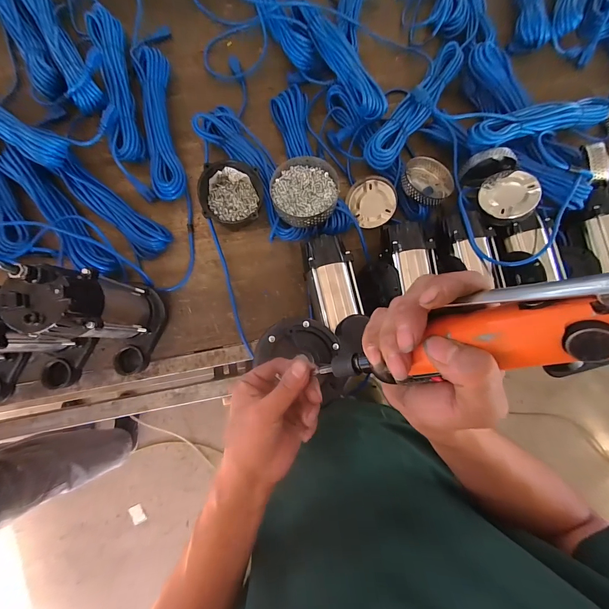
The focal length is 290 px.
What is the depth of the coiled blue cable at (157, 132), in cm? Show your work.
Opposite edges: (147, 44), (171, 201)
Real size ≈ 35.0 cm
Size in the image = √((171 − 147)² + (201 − 44)²) = 159 px
Distance from the camera = focal length × real size / size in the image = 290 × 35.0 / 159 = 63.8 cm
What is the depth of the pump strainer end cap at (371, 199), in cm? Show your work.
Opposite edges: (370, 176), (370, 229)
Real size ≈ 11.7 cm
Size in the image = 229 − 176 = 53 px
Distance from the camera = focal length × real size / size in the image = 290 × 11.7 / 53 = 64.0 cm
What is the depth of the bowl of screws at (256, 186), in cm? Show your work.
Opposite edges: (231, 160), (231, 230)
Real size ≈ 14.6 cm
Size in the image = 230 − 160 = 70 px
Distance from the camera = focal length × real size / size in the image = 290 × 14.6 / 70 = 60.5 cm
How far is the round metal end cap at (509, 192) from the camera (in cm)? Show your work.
Opposite edges: (477, 195), (542, 195)
Real size ≈ 12.7 cm
Size in the image = 542 − 477 = 65 px
Distance from the camera = focal length × real size / size in the image = 290 × 12.7 / 65 = 56.7 cm
